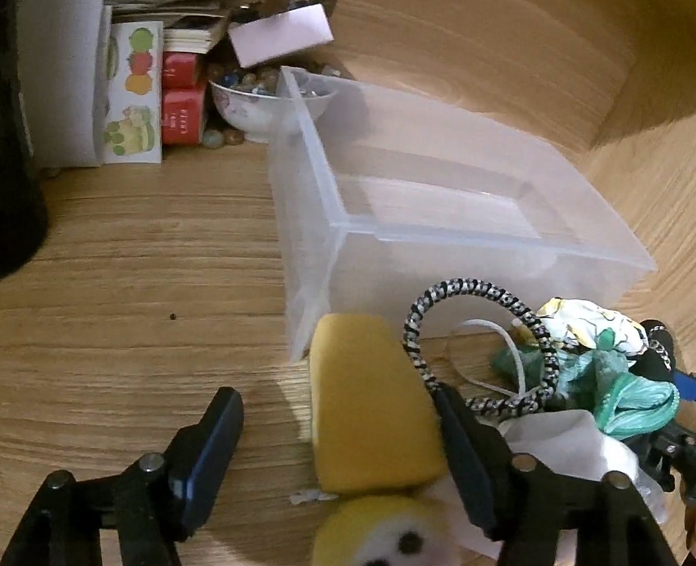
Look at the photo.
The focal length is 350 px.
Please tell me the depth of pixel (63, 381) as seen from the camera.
around 108 millimeters
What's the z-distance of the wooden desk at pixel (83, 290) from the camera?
around 138 millimeters
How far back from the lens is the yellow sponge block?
around 107 millimeters
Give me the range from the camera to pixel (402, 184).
around 277 millimeters
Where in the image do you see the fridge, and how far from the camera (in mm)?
no fridge visible
